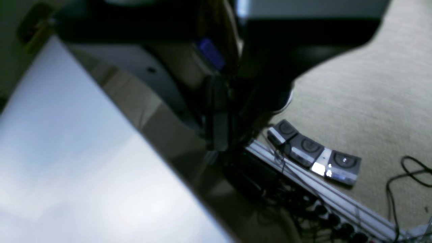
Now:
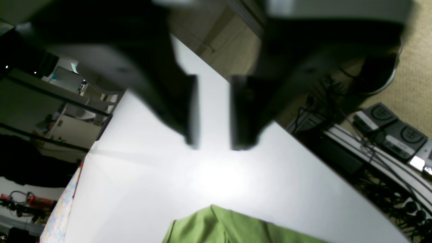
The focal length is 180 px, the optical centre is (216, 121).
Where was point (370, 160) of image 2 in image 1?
[282, 170]
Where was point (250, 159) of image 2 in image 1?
[150, 230]
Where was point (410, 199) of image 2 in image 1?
[318, 202]
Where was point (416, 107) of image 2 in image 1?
[311, 122]
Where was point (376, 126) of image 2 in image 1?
[284, 139]
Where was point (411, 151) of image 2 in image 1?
[311, 159]
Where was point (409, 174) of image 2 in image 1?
[313, 180]
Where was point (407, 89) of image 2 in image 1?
[303, 108]
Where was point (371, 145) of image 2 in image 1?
[282, 157]
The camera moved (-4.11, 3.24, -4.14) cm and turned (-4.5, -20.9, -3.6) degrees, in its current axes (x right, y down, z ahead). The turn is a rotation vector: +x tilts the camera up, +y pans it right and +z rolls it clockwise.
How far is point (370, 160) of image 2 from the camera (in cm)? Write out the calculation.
In image 1: (282, 170)
Lens distortion: small
Corrected for the turn = (282, 170) rotated by (4.5, 20.9, 3.6) degrees = (366, 172)
Disparity in y = 172 - 160 = 12 px
Pixels from centre = 172 - 121 = 51 px
Depth = (focal length * move down - pixels from centre * move ahead) / disparity = (180 * 3.24 - 51 * (-4.14)) / 12 = (583.2 - (-211.14)) / 12 = 794.34 / 12 = 66.2 cm
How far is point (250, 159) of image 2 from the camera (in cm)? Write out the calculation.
In image 1: (150, 230)
Lens distortion: small
Corrected for the turn = (150, 230) rotated by (4.5, 20.9, 3.6) degrees = (214, 203)
Disparity in y = 203 - 159 = 44 px
Pixels from centre = 203 - 121 = 82 px
Depth = (focal length * move down - pixels from centre * move ahead) / disparity = (180 * 3.24 - 82 * (-4.14)) / 44 = (583.2 - (-339.48)) / 44 = 922.68 / 44 = 21.0 cm
